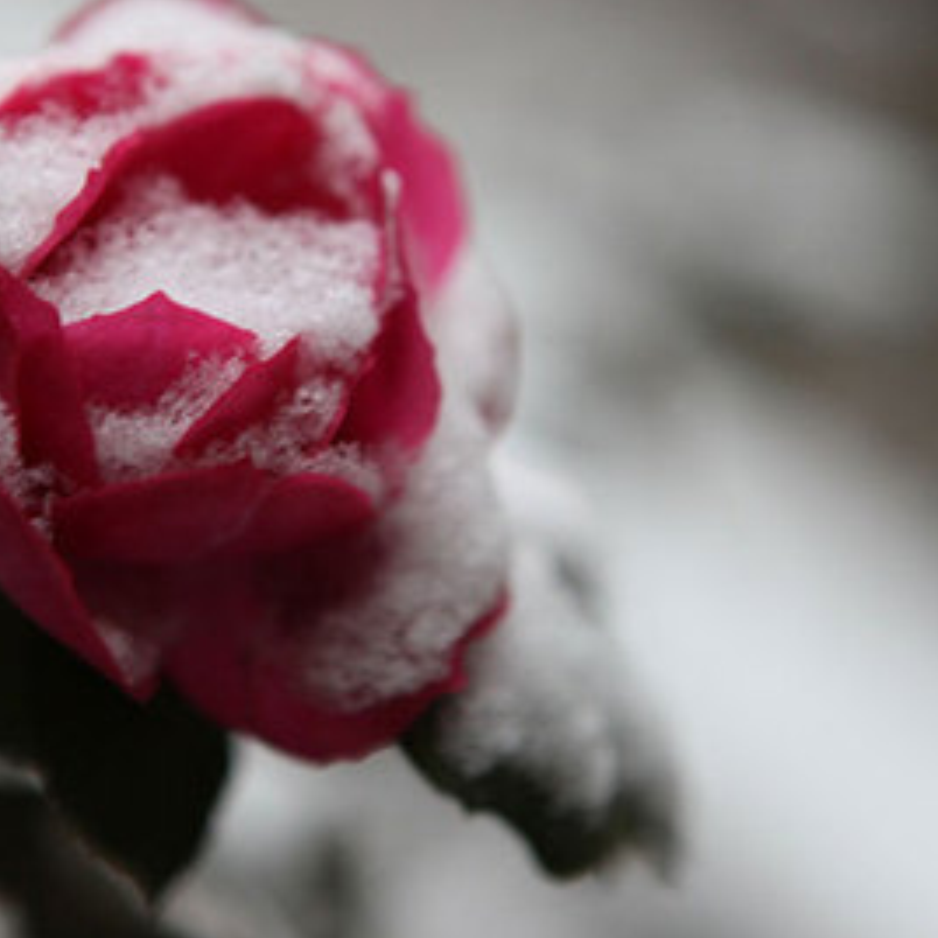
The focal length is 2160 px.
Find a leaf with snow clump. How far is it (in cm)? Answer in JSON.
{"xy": [551, 715], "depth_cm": 17.5}
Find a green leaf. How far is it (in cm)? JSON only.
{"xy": [47, 712], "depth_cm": 17.9}
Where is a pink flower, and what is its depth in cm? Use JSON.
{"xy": [173, 358], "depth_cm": 15.5}
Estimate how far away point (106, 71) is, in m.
0.17
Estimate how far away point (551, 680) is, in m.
0.18
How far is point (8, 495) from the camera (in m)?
0.15
